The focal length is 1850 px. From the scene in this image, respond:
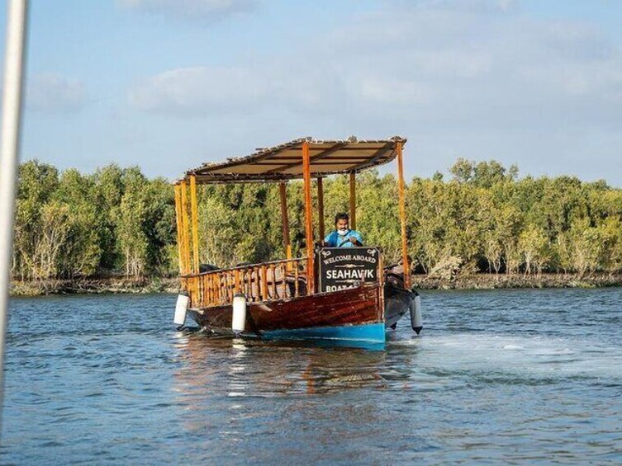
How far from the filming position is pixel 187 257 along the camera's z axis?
4802 cm

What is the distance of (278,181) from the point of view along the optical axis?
4625 cm

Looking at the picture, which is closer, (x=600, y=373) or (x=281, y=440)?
(x=281, y=440)

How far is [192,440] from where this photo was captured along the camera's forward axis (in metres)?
19.4

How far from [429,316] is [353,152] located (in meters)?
26.2

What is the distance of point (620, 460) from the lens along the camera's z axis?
56.7 ft

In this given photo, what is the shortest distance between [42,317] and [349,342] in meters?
37.5

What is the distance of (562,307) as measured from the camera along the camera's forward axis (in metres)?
79.0

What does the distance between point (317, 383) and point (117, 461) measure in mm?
10138

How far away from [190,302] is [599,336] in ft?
36.5

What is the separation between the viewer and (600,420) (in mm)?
21268

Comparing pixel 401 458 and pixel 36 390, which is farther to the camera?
pixel 36 390

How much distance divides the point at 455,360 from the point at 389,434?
13.8 meters

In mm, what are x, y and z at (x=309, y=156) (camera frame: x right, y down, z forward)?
(-34, -1581, 38095)

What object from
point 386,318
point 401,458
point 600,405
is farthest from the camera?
point 386,318

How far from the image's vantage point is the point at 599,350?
1450 inches

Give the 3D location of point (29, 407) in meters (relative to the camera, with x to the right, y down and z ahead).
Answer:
(-3.74, 2.32, 24.52)

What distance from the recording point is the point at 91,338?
48.5 m

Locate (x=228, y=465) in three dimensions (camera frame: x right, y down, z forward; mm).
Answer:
(-758, 2137, 16973)

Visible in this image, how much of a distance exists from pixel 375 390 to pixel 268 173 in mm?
19977

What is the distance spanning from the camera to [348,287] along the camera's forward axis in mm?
35977

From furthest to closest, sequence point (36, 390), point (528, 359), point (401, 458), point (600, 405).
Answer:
point (528, 359), point (36, 390), point (600, 405), point (401, 458)

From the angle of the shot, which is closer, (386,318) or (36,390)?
(36,390)
